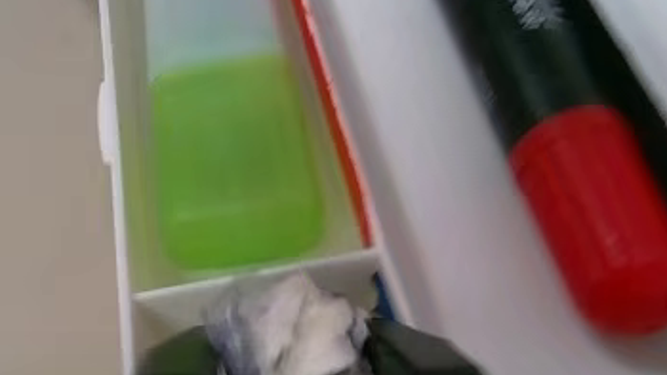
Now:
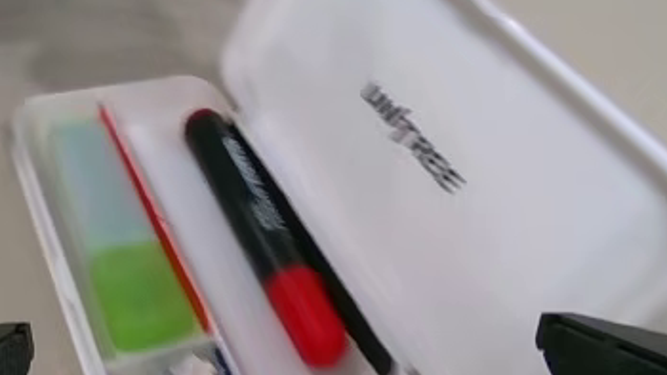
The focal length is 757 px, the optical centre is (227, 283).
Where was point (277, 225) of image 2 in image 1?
[548, 16]
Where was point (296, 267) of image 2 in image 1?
[582, 107]
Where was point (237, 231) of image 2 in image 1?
[462, 36]
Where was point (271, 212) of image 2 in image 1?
out of view
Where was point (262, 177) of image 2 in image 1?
out of view
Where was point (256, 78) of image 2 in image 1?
out of view
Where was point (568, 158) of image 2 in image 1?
out of view
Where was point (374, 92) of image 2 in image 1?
out of view
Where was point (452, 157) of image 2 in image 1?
out of view
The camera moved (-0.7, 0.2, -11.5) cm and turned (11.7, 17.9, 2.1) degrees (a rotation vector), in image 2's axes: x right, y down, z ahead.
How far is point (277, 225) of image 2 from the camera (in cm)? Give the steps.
Match in image 1: (548, 16)
Lens distortion: small
Corrected for the turn = (548, 16) rotated by (-11.7, -17.9, -2.1) degrees = (279, 188)
Shift in y = 188 - 225 = -37 px
Pixels from centre = 188 - 283 = -95 px
Depth = (focal length * move down - pixels from centre * move ahead) / shift = (757 * 0.2 - (-95) * (-11.5)) / (-37) = (151.4 - 1092.5) / (-37) = -941.1 / (-37) = 25.4 cm
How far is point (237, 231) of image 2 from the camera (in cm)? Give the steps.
Match in image 1: (462, 36)
Lens distortion: small
Corrected for the turn = (462, 36) rotated by (-11.7, -17.9, -2.1) degrees = (207, 203)
Shift in x = 207 - 237 = -30 px
Pixels from centre = 207 - 227 = -20 px
Depth = (focal length * move right - pixels from centre * move ahead) / shift = (757 * (-0.7) - (-20) * (-11.5)) / (-30) = (-529.9 - 230) / (-30) = -759.9 / (-30) = 25.3 cm
